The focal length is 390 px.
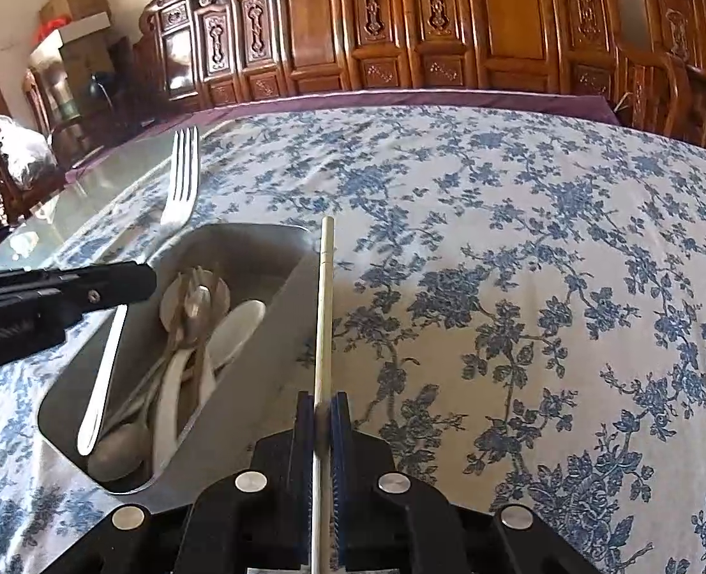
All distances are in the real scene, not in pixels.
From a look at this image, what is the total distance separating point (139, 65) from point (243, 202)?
183.6cm

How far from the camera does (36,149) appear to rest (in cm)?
139.2

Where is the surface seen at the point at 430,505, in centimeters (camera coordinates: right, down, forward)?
(1.7, 4.4, 7.0)

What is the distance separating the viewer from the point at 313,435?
0.099m

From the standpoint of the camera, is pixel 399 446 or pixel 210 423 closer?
pixel 210 423

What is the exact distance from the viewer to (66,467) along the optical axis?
0.662 feet

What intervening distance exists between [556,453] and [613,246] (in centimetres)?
20.5

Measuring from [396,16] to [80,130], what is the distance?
146.7cm

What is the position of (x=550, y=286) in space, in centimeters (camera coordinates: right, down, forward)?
(14.7, -0.2, 26.6)

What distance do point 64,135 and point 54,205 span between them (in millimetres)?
1087

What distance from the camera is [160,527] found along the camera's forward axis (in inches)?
2.50

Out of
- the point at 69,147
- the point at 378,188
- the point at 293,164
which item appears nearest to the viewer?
the point at 378,188

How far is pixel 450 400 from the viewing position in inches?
8.37

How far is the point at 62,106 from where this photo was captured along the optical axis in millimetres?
1429

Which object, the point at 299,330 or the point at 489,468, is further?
the point at 299,330

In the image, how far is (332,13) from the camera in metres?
1.152

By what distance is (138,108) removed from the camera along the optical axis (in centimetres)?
165.7

